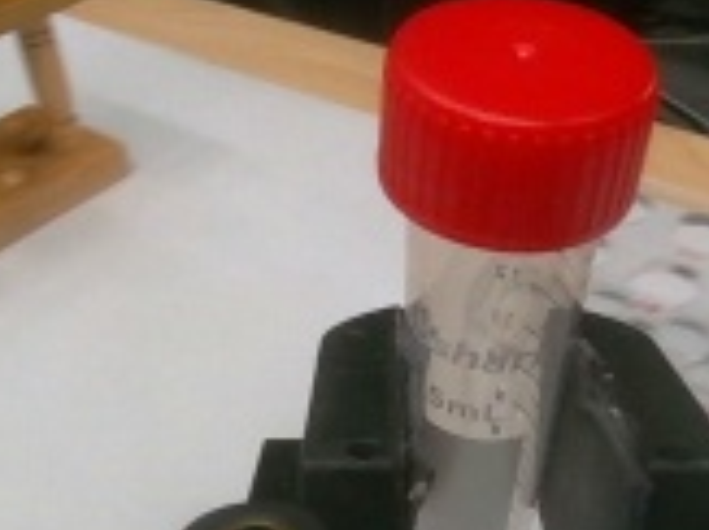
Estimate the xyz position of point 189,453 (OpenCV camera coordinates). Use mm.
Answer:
(-49, 57, 283)

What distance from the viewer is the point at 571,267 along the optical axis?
0.213 feet

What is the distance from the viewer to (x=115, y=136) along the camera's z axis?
44.6 centimetres

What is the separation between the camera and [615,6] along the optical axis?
6.242 ft

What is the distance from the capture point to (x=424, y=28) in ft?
0.207

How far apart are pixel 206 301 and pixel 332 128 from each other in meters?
0.132

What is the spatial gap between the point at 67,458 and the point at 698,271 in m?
0.189

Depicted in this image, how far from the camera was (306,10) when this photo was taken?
165.5cm

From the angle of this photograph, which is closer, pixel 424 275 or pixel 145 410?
pixel 424 275

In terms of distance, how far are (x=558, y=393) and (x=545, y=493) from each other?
0.060 ft

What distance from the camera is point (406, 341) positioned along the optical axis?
0.077 meters

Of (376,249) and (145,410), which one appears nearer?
(145,410)

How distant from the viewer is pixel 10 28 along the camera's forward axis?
1.180 ft

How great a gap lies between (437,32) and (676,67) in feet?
6.351

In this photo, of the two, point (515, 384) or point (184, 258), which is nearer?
point (515, 384)

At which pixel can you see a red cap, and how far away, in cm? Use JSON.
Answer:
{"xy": [519, 132], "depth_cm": 5.5}

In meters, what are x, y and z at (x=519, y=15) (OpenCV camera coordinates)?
(0.011, -0.017, 0.065)

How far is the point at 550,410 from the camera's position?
78mm
